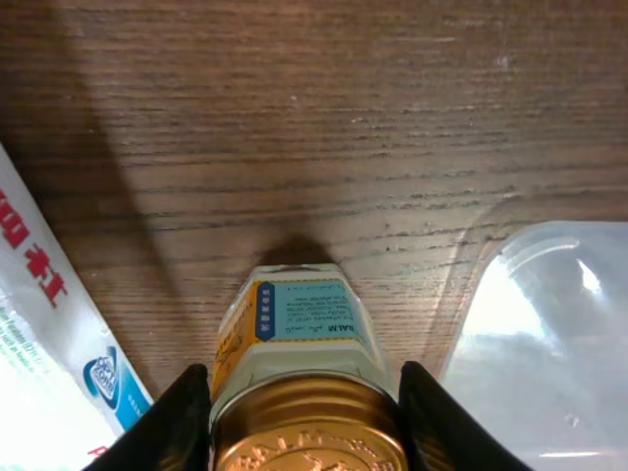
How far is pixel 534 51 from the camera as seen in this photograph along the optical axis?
100 mm

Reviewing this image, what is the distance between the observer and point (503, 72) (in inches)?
4.00

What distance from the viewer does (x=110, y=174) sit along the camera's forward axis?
0.102 metres

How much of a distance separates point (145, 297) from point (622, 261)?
0.147 metres

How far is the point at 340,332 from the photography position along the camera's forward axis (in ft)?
0.298

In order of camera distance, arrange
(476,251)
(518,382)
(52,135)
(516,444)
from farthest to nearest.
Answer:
(516,444), (518,382), (476,251), (52,135)

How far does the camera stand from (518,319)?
14.3 cm

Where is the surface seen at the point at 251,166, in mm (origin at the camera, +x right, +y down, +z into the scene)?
(-15, -17, 105)

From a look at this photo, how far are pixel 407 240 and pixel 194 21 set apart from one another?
0.077m

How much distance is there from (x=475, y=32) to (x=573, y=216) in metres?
0.063

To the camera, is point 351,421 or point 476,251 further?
point 476,251

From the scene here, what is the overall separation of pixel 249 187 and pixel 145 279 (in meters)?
0.040

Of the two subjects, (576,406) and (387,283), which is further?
(576,406)

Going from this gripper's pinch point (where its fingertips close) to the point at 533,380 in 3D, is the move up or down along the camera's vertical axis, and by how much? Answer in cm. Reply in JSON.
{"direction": "down", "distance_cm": 2.0}

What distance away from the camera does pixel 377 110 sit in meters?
0.102

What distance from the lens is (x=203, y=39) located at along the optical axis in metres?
0.090

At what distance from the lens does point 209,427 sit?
0.280ft

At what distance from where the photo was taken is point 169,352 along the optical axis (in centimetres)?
13.1

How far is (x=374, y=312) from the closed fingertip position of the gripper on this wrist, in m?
0.045

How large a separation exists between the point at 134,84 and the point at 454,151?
7.9 cm

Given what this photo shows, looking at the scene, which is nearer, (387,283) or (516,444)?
(387,283)

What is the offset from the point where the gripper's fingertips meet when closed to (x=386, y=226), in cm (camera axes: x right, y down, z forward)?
(2.2, -3.6, 2.3)

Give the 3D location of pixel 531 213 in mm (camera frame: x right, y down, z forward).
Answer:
(63, -6, 122)

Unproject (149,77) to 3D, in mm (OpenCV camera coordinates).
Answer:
(-36, -35, 92)

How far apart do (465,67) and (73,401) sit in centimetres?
12.3

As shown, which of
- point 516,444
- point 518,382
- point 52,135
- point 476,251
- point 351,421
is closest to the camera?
point 351,421

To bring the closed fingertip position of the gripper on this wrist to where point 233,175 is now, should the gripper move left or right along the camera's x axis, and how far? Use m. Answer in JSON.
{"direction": "left", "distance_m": 0.018}
